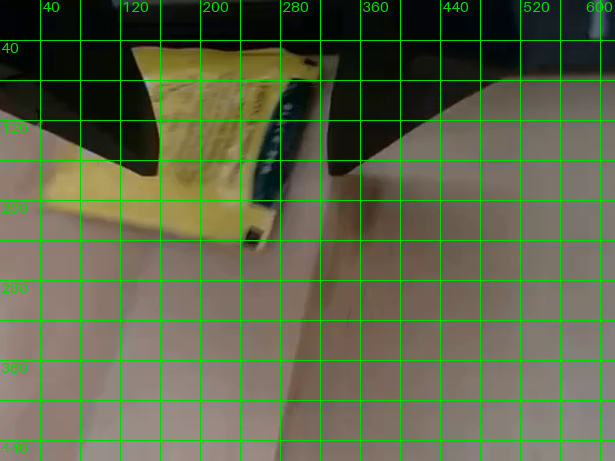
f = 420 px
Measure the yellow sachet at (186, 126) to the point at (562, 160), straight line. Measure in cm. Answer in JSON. {"answer_cm": 10.4}
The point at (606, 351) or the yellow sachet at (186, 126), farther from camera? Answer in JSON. {"answer": "yellow sachet at (186, 126)"}
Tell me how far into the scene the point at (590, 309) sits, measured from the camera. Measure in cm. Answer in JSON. {"answer_cm": 9.3}
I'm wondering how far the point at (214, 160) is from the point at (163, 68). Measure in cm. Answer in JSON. {"answer_cm": 4.6}
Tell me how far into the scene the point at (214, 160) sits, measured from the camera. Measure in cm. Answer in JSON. {"answer_cm": 12.0}
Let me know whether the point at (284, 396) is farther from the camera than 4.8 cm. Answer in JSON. {"answer": true}
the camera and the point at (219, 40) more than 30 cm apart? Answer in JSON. {"answer": false}
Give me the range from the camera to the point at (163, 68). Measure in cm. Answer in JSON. {"answer_cm": 13.9}
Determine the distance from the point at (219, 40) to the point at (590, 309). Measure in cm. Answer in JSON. {"answer_cm": 13.0}
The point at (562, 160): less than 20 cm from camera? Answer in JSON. {"answer": true}
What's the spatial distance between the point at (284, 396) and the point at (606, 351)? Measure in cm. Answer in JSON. {"answer_cm": 6.8}
